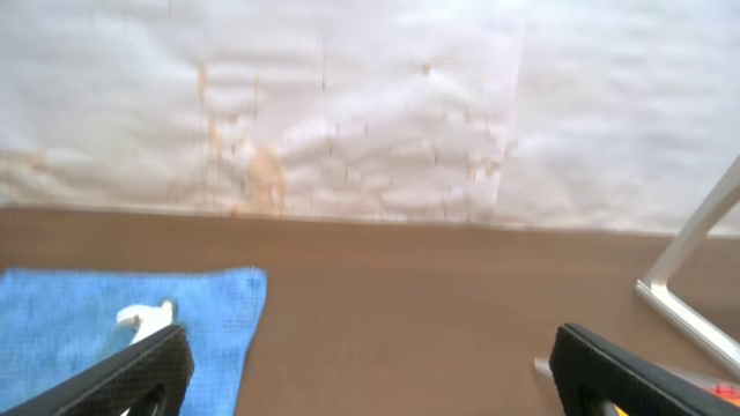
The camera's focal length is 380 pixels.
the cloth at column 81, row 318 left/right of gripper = left
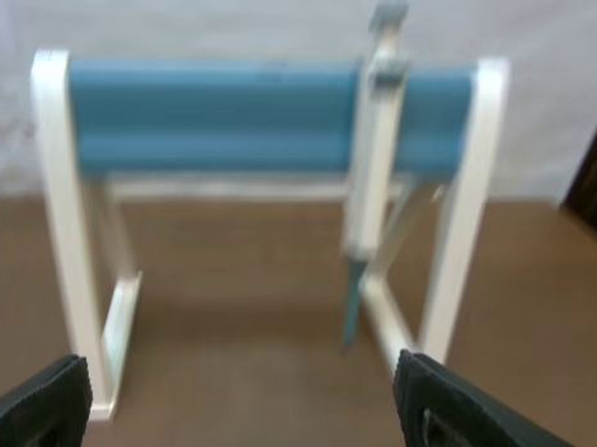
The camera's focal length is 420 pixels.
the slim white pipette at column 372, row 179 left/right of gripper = right
